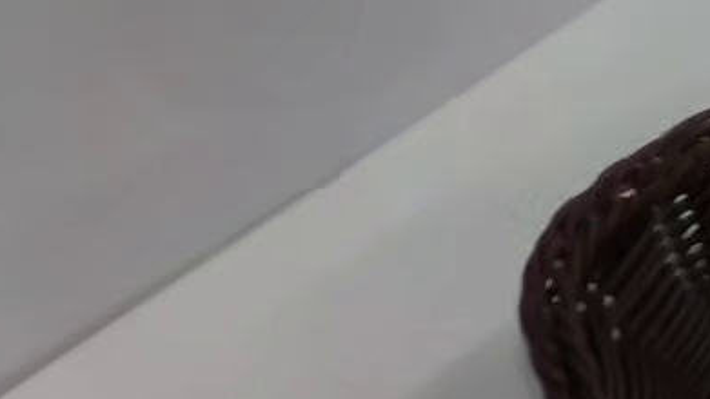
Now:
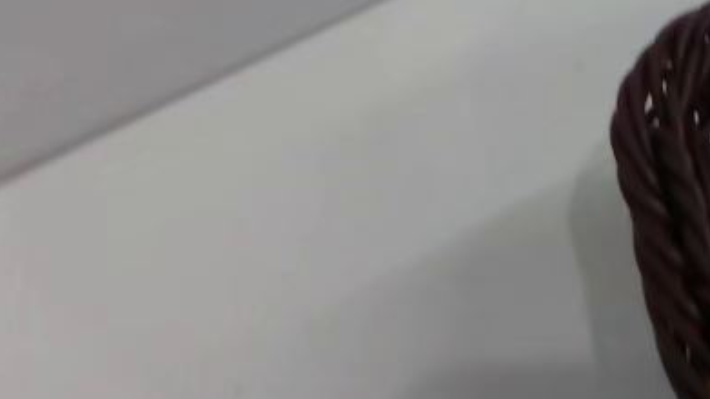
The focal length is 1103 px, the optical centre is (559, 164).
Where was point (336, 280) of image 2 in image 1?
out of view
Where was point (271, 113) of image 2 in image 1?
[265, 269]
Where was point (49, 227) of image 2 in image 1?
[81, 398]
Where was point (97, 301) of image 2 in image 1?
out of view
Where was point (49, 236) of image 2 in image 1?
out of view
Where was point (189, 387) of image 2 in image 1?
out of view
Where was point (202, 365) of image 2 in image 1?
out of view
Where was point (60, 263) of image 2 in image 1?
out of view
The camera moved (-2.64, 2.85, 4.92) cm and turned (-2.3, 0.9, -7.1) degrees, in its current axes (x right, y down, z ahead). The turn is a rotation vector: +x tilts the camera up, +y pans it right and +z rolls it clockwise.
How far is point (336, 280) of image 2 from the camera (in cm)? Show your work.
Same point in image 1: out of view, so can't triangulate
Depth ≈ 38.2 cm
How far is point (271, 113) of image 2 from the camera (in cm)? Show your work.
Same point in image 1: (265, 269)
Lens distortion: small
Without the rotation = (265, 269) rotated by (2.3, -0.9, 7.1) degrees = (239, 187)
Parallax in y = 187 - 113 = 74 px
Pixels from centre = 187 - 164 = 23 px
Depth = (focal length · move down - pixels from centre · move ahead) / parallax = (1103 · 2.85 - 23 · 4.92) / 74 = (3143.55 - 113.16) / 74 = 3030.39 / 74 = 41.0 cm
